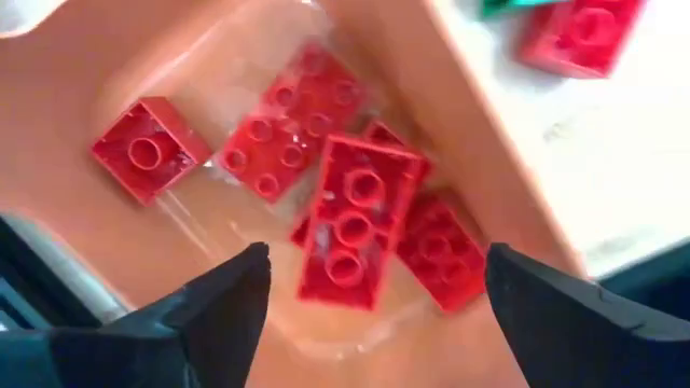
| the red block at (149, 150) depth estimate | 14.1 cm |
| grip width for the red block at (149, 150) | 3.5 cm |
